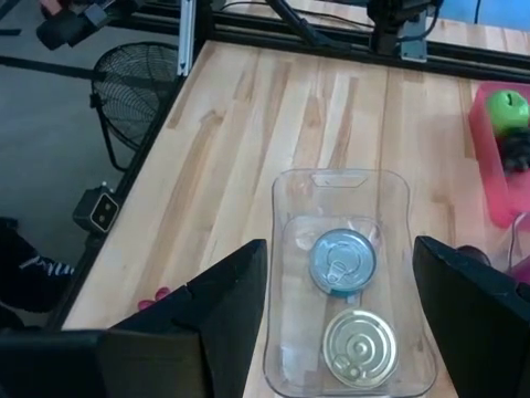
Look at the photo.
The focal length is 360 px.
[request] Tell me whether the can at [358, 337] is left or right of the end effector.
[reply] right
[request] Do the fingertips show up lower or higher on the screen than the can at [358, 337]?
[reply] higher
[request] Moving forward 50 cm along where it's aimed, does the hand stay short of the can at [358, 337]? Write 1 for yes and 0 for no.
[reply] 0
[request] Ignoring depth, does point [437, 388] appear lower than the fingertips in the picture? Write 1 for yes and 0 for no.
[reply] 1
